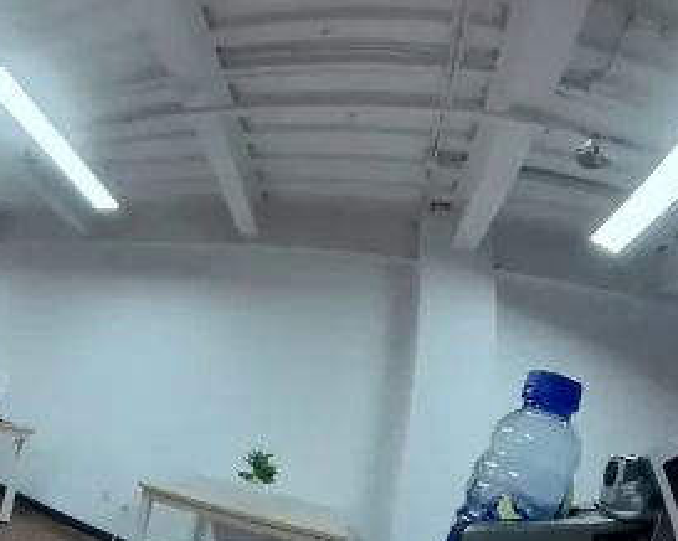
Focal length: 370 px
What distance separates the surface at (276, 371) from the camera?

approx. 2.55 m

How far from the camera would you say the surface at (532, 294) is?

approx. 2.84 m

The surface at (100, 430) is how far from the camera?

approx. 2.28 m

does the surface at (217, 363) exceed 5.3 m in distance from the camera
Write 1 for yes and 0 for no.

0

